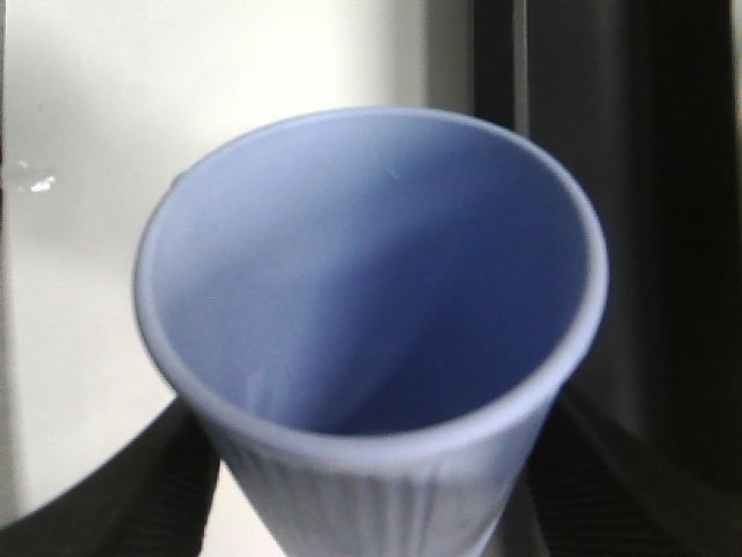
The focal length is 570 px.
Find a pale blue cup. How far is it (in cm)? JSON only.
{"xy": [369, 284], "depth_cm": 16.4}
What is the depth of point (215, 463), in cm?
11.9
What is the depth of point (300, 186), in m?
0.142
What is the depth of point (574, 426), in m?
0.099
